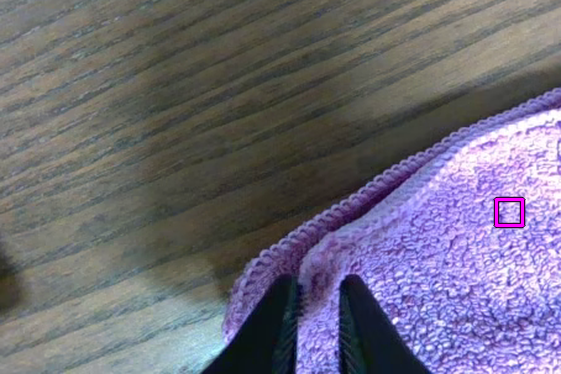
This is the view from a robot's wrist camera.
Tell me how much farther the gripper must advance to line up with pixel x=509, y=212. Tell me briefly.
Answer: Still 2.2cm.
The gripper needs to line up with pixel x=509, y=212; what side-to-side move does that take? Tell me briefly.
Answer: That's 5.5cm right.
